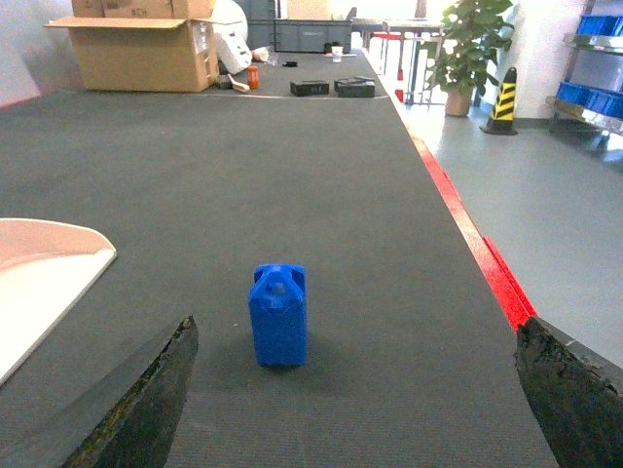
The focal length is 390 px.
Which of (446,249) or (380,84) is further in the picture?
(380,84)

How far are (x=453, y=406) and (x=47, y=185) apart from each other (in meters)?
0.76

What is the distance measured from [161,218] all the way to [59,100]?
1.10 meters

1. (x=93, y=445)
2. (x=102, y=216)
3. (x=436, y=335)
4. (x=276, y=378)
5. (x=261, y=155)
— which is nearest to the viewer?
(x=93, y=445)

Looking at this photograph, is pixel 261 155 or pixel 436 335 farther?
pixel 261 155

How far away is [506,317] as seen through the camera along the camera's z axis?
16.33 inches

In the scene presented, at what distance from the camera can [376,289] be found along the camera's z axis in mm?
457

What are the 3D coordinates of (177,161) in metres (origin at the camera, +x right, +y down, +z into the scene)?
(-0.301, -0.171, 0.832)

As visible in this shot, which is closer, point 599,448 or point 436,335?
point 599,448

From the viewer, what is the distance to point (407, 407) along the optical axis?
31.9 cm

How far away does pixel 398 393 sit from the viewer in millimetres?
330

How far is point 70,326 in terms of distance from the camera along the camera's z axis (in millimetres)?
398

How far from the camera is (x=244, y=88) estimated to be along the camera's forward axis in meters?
1.49

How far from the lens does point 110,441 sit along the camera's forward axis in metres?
0.06

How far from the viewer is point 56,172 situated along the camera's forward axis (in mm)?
767

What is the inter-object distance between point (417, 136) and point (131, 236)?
0.72 metres

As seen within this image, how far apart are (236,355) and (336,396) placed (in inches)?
4.00

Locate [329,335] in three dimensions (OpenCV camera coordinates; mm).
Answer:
(11, 94, 387)

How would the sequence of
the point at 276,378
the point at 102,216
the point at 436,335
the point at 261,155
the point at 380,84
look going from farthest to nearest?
the point at 380,84 → the point at 261,155 → the point at 102,216 → the point at 436,335 → the point at 276,378

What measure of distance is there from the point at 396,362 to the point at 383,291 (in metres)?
0.11

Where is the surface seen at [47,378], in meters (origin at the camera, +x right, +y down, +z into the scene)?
(-0.238, 0.121, 0.339)

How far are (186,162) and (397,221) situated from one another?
19.05 inches

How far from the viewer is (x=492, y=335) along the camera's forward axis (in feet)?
1.28
